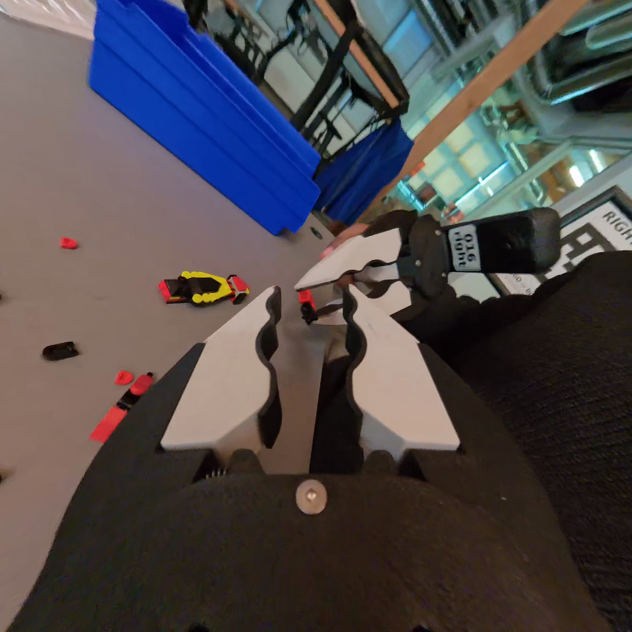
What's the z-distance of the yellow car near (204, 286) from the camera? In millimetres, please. roughly 229mm
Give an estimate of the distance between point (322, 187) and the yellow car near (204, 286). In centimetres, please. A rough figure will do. roughly 183cm
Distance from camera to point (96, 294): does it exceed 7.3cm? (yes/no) yes
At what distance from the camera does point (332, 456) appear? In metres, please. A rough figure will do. roughly 0.22m
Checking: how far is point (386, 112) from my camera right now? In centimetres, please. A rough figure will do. roughly 134cm
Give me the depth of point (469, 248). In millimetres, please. roughly 229mm
